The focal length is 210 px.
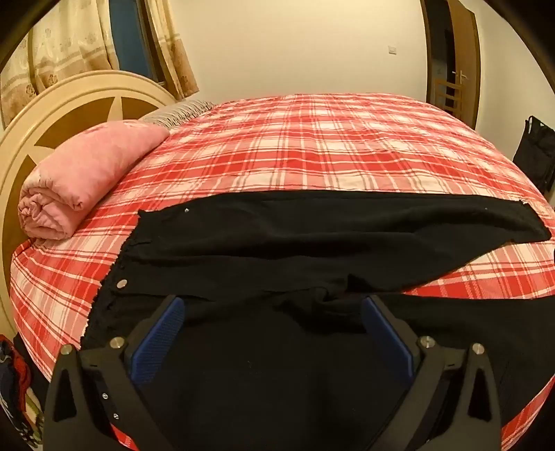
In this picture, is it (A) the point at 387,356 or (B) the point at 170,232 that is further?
(B) the point at 170,232

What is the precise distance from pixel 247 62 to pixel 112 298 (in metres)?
2.128

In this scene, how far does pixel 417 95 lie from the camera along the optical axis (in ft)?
5.084

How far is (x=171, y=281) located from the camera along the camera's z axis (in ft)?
0.728

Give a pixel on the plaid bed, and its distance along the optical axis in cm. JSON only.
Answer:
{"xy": [312, 146], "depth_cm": 47.3}

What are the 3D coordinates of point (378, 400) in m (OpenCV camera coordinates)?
(0.086, 0.131, 0.116)

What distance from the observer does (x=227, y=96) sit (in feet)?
5.569

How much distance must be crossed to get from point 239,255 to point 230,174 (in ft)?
0.762

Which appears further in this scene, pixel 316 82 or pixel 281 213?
pixel 316 82

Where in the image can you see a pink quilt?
(83,177)

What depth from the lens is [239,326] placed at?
179mm

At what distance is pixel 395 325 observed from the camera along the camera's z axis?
0.250 ft

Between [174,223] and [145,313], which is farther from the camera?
[174,223]

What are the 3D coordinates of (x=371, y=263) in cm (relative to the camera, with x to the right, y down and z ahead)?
(11.2, 3.0, 21.8)

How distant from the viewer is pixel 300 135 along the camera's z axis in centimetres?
52.6

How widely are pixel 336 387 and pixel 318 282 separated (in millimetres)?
99

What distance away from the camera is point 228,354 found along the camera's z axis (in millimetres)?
162

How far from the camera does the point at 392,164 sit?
0.376 m

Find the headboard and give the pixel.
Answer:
(52, 115)

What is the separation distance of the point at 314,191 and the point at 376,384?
0.931 ft
